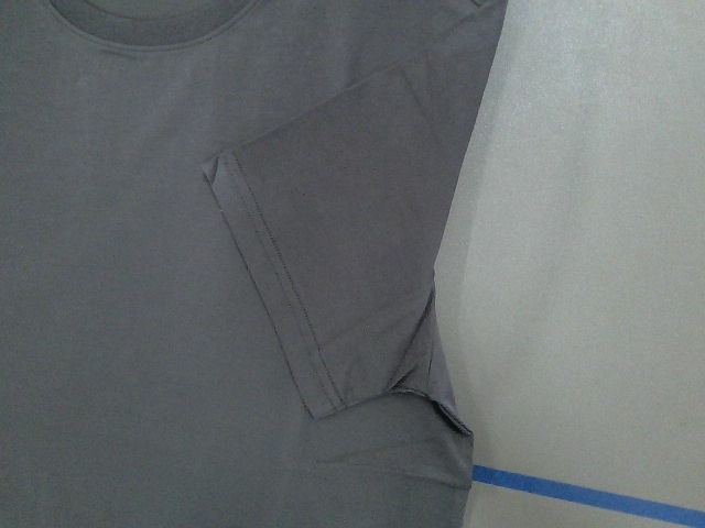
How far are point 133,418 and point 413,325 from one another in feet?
0.64

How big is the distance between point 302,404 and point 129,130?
0.21 meters

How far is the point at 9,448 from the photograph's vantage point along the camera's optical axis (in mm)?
349

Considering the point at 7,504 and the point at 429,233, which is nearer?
the point at 429,233

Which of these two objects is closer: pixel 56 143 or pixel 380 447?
pixel 380 447

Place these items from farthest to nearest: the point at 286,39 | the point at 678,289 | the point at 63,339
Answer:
the point at 63,339 > the point at 286,39 > the point at 678,289

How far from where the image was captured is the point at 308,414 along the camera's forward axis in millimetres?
314

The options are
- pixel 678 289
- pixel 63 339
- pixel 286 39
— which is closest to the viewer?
pixel 678 289

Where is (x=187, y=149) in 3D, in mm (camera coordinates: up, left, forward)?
(73, 107, 327)

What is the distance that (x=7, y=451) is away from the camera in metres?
0.35

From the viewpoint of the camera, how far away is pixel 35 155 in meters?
0.34

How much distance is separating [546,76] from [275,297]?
0.21 meters

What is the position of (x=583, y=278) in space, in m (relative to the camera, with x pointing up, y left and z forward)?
(-0.009, -0.131, 0.291)

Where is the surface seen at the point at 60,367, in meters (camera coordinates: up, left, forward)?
(-0.071, 0.198, 0.342)

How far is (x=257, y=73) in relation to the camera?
1.049 feet

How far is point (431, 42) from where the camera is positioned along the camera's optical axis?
30.2 cm

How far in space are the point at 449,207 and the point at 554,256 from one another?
2.61 inches

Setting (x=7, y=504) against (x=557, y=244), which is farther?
(x=7, y=504)

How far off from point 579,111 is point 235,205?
21.2 centimetres

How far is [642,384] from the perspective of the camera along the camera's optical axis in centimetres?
28.6

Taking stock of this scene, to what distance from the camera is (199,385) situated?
326 millimetres

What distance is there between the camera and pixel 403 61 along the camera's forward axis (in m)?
0.30
